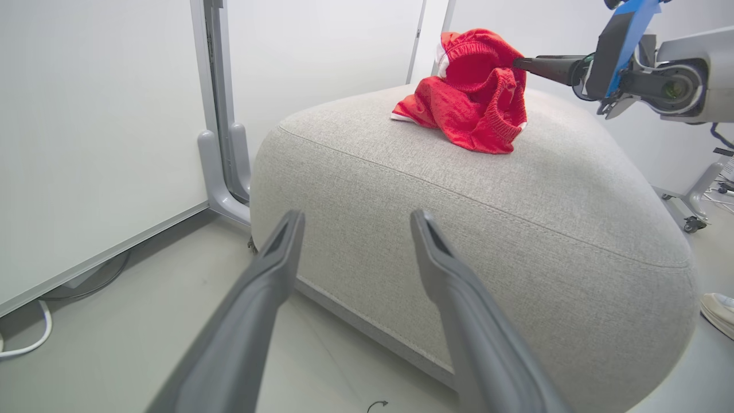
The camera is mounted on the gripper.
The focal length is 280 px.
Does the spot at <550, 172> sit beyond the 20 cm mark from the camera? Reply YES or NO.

YES.

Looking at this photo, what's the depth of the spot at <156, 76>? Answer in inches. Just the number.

18.3

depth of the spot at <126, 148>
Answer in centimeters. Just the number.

46.3

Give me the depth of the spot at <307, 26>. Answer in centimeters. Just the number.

73.1

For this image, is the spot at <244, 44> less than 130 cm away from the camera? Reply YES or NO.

YES.

